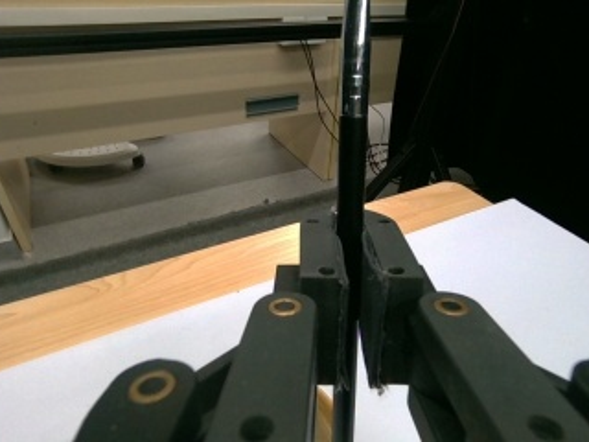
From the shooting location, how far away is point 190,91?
51.75 inches

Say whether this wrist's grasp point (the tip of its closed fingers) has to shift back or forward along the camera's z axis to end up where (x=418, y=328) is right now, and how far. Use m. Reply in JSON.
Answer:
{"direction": "back", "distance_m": 0.043}

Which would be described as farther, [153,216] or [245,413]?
[153,216]

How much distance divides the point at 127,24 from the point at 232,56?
0.397m

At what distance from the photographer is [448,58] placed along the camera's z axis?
124.8 centimetres

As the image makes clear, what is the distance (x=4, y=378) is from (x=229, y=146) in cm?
181.9

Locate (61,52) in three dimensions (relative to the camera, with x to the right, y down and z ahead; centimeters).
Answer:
(-46.4, -33.6, 80.3)

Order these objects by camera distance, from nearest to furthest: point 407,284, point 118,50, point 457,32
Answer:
point 407,284 < point 118,50 < point 457,32

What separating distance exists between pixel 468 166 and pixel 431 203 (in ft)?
3.242

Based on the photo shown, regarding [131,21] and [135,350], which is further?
[131,21]

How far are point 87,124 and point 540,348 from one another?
1294 mm

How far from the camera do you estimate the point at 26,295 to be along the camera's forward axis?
1190mm

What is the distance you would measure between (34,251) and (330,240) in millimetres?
1533

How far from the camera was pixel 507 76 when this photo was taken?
1189mm

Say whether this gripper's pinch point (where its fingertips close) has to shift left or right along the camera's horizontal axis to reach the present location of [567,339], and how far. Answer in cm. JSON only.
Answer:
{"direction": "right", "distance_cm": 22.7}

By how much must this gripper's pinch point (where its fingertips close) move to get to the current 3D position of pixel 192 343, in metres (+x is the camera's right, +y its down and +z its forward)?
(-0.095, 0.091, 0.211)

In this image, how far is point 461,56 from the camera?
4.125ft

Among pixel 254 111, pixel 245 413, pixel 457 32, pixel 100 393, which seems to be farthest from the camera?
pixel 254 111

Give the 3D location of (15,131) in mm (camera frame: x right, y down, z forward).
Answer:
(-794, -255, 1152)

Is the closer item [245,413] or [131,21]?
[245,413]

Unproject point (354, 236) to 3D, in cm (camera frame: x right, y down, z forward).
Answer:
(1.4, 0.4, 9.5)

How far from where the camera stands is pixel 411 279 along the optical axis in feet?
0.251

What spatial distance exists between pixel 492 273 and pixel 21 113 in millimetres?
1264

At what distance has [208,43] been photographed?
917 millimetres

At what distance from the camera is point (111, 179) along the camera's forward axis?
5.691 feet

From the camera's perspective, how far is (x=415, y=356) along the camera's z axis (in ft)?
0.249

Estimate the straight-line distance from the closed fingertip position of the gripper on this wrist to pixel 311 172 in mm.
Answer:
1749
